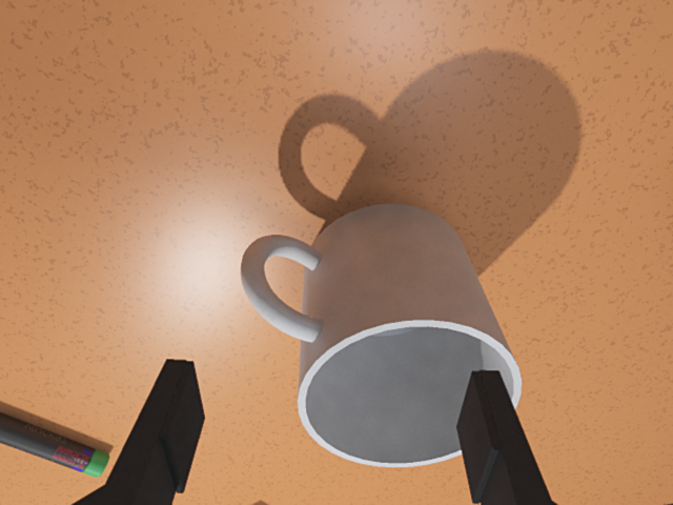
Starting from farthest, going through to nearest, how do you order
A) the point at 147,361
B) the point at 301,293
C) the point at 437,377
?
1. the point at 147,361
2. the point at 301,293
3. the point at 437,377

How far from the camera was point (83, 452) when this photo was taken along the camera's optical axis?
335 millimetres

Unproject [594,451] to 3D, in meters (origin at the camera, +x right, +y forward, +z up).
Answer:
(0.198, 0.369, -0.153)

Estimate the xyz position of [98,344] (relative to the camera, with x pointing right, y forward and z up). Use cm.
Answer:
(-14.4, 29.0, -5.6)

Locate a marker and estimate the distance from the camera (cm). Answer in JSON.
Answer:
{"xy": [52, 446], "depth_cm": 32.5}

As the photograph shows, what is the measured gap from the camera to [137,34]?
0.639 feet

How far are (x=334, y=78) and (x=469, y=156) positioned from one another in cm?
7.4

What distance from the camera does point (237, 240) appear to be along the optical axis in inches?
9.91

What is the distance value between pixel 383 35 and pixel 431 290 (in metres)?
0.11

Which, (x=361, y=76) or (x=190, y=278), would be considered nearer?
(x=361, y=76)

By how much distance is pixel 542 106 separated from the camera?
21.7 centimetres

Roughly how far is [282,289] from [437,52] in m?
0.15

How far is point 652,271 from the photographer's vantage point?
0.893ft

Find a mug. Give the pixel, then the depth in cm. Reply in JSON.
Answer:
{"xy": [391, 371], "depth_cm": 26.5}

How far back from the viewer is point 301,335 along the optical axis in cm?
18.7

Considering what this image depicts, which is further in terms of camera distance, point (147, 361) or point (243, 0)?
point (147, 361)

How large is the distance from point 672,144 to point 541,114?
69 mm

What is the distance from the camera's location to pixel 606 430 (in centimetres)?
35.5

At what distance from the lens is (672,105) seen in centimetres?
21.8
